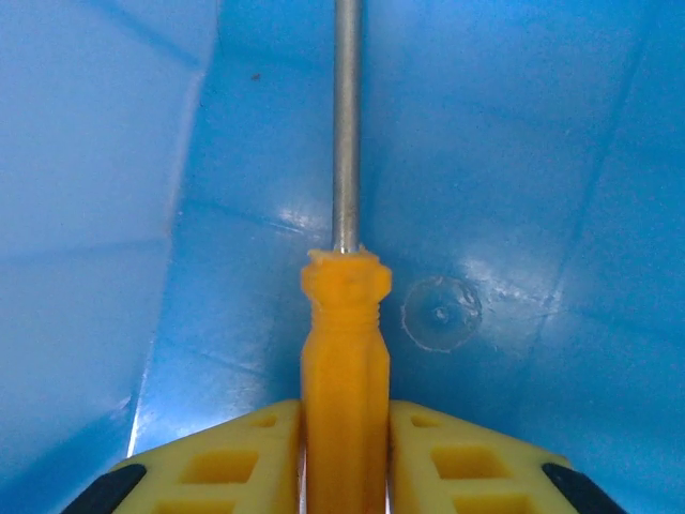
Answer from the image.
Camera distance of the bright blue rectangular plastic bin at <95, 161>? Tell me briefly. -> About 6.8 centimeters from the camera.
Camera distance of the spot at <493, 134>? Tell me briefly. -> About 8.4 centimeters from the camera.
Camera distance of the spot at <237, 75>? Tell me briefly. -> About 8.9 centimeters from the camera.
